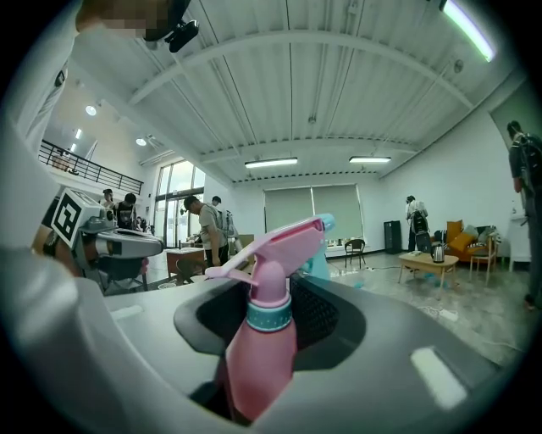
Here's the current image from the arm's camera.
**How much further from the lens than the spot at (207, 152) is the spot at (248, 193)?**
The depth of the spot at (248, 193) minus the depth of the spot at (207, 152) comes out to 1.99m.

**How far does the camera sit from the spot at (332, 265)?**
The distance between the camera and the spot at (332, 265) comes out to 3.17m.

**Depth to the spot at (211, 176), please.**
The distance between the lens and the spot at (211, 176) is 3.54m.

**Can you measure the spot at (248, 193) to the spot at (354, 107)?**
The spot at (354, 107) lies at a distance from the spot at (248, 193) of about 4.00m.

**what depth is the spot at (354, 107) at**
The distance from the camera to the spot at (354, 107) is 1.55m.

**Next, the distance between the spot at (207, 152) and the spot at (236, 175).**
Straight-line distance, the spot at (207, 152) to the spot at (236, 175): 1.56m.

